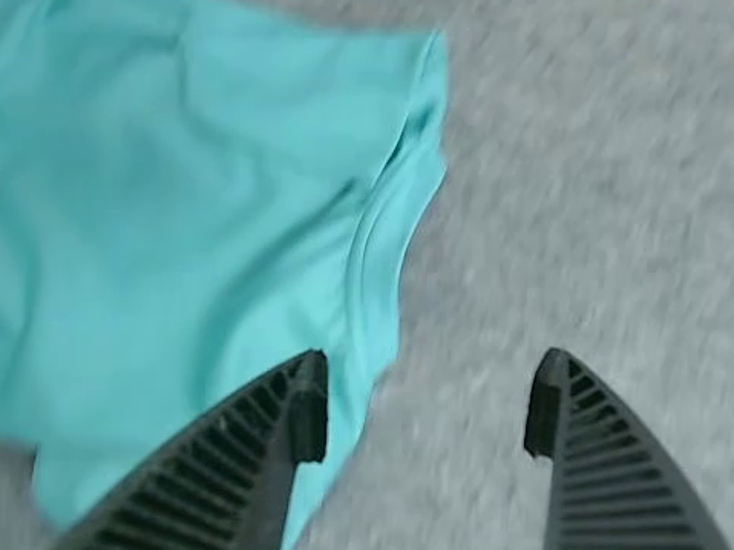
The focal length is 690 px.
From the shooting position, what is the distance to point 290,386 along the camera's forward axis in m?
0.118

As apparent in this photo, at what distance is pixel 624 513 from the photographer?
0.087 metres

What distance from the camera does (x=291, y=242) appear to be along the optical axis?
0.346 metres

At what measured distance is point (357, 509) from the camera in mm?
325

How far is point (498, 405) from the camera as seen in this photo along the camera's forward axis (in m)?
0.337

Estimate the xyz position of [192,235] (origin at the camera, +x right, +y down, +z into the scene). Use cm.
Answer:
(-8.7, -2.0, 34.9)

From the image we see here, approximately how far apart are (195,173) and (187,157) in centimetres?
1.0

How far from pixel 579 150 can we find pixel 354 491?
210mm

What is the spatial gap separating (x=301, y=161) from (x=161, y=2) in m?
0.124

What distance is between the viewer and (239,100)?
371 mm

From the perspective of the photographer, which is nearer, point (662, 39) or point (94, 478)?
point (94, 478)

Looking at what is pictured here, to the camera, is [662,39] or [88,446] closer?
[88,446]

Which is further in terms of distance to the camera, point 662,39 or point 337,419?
point 662,39

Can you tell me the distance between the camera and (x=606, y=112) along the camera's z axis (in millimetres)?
376

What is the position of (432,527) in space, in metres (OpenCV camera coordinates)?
(0.030, 0.115, 0.324)

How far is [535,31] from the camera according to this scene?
0.388 metres

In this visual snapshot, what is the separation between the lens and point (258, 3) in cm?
39.0

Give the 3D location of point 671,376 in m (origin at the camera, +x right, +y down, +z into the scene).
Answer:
(0.150, 0.050, 0.342)

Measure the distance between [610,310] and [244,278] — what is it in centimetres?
18.4

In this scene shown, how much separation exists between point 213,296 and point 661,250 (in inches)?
9.00

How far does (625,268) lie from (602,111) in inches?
3.54
